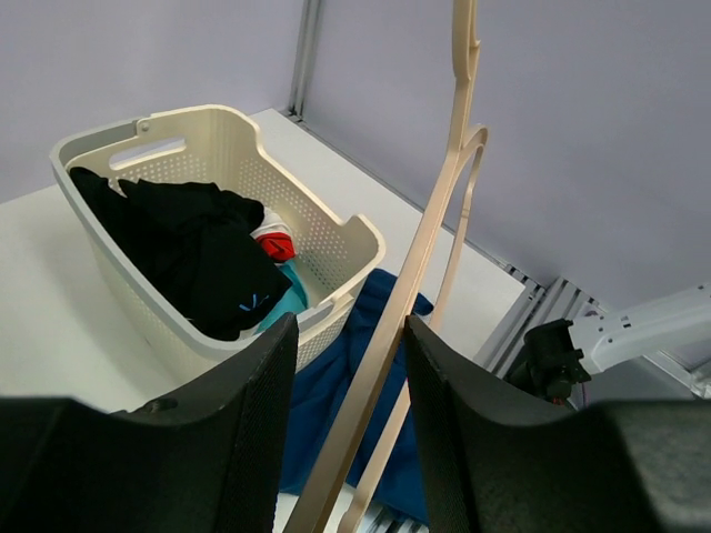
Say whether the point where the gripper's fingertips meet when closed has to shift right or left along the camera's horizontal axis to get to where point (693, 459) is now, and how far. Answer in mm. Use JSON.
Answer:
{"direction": "right", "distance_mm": 27}

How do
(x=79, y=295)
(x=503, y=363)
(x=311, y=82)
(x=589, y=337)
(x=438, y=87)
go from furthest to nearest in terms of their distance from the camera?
(x=311, y=82) → (x=438, y=87) → (x=503, y=363) → (x=79, y=295) → (x=589, y=337)

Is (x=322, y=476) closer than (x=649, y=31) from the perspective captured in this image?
Yes

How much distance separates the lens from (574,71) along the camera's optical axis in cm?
67.8

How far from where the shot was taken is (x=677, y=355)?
79.5 centimetres

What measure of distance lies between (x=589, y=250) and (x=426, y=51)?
1.593 ft

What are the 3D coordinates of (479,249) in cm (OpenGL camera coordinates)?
(25.4, 4.4, -89.9)

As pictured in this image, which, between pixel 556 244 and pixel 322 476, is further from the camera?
pixel 556 244

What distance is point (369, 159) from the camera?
1.024 meters

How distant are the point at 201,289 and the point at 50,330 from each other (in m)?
0.244

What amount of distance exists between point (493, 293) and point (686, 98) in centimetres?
40.9

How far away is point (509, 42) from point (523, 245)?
38.4cm

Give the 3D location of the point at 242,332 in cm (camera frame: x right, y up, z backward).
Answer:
(-14.0, -7.6, -52.8)

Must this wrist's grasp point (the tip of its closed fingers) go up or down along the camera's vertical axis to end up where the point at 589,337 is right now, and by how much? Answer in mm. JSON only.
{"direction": "down", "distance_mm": 65}

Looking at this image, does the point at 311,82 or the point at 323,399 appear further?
the point at 311,82

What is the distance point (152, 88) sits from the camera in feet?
2.446

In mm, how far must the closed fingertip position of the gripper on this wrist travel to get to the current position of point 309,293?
533

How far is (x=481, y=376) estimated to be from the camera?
90mm

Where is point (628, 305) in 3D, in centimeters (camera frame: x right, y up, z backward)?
(51.9, -6.8, -82.1)

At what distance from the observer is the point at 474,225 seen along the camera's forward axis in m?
0.940

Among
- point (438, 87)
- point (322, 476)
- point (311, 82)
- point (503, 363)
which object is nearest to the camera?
point (322, 476)

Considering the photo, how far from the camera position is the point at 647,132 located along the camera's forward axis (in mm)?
662

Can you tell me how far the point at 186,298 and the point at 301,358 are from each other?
42.1 cm

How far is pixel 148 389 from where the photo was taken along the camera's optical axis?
0.540 meters

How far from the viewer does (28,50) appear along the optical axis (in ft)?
1.868

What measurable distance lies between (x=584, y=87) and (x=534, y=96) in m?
0.079

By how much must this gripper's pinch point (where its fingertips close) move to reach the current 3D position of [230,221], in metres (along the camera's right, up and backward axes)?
(-0.159, 0.082, -0.400)
